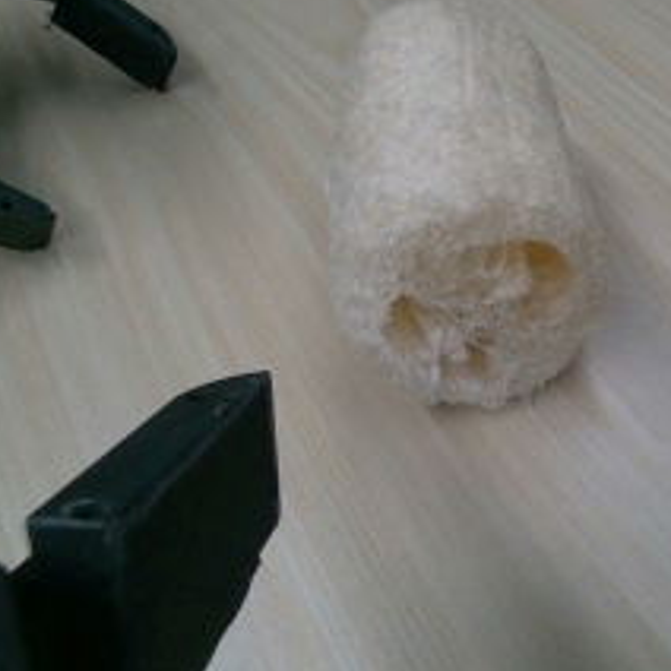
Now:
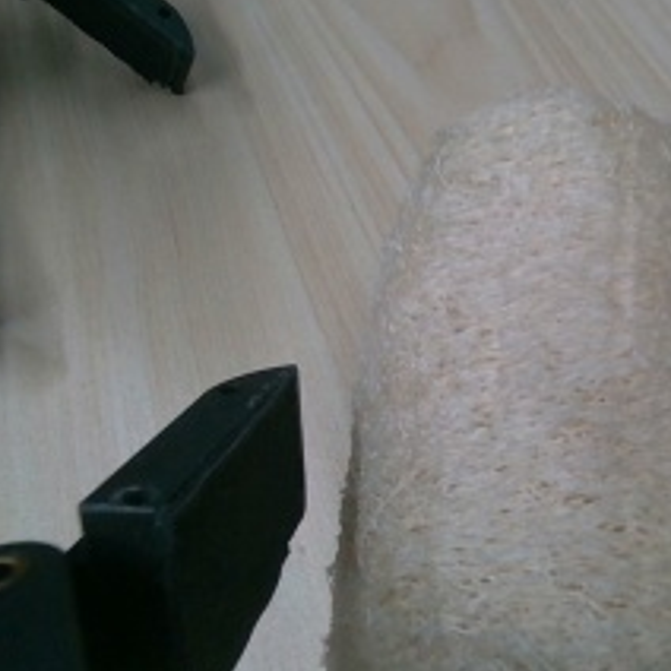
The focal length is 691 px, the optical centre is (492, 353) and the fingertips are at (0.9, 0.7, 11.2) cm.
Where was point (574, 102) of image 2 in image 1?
[432, 2]
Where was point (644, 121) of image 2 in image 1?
[472, 11]
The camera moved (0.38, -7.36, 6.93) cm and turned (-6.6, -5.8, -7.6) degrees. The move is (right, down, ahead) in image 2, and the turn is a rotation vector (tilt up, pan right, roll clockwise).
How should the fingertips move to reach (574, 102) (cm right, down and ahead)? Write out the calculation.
In image 1: (432, 2)
Lens distortion: small
Without the rotation = (432, 2) rotated by (6.6, 5.8, 7.6) degrees = (556, -105)
Parallax in y = -105 - 102 = -207 px
Pixels from centre = -105 - 353 = -458 px
Depth = (focal length * move down - pixels from centre * move ahead) / parallax = (691 * (-7.36) - (-458) * 6.93) / (-207) = (-5085.76 - (-3173.94)) / (-207) = -1911.82 / (-207) = 9.2 cm
Right of the camera = (x - centre x) * depth / focal length = (574 - 492) * 9.2 / 691 = 1.1 cm
Down from the camera = (y - centre y) * depth / focal length = (102 - 353) * 9.2 / 691 = -3.3 cm
From the fingertips = (right, down, depth) - fingertips = (1.1, -3.3, 9.2) - (0.9, 0.7, 11.2) = (0.2, -4.0, -2.0) cm
Between the fingers? no
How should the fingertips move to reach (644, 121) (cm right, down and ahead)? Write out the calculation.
In image 1: (472, 11)
Lens distortion: small
Without the rotation = (472, 11) rotated by (6.6, 5.8, 7.6) degrees = (597, -92)
Parallax in y = -92 - 121 = -213 px
Pixels from centre = -92 - 353 = -445 px
Depth = (focal length * move down - pixels from centre * move ahead) / parallax = (691 * (-7.36) - (-445) * 6.93) / (-213) = (-5085.76 - (-3083.85)) / (-213) = -2001.91 / (-213) = 9.4 cm
Right of the camera = (x - centre x) * depth / focal length = (644 - 492) * 9.4 / 691 = 2.1 cm
Down from the camera = (y - centre y) * depth / focal length = (121 - 353) * 9.4 / 691 = -3.2 cm
From the fingertips = (right, down, depth) - fingertips = (2.1, -3.2, 9.4) - (0.9, 0.7, 11.2) = (1.2, -3.9, -1.8) cm
Between the fingers? no
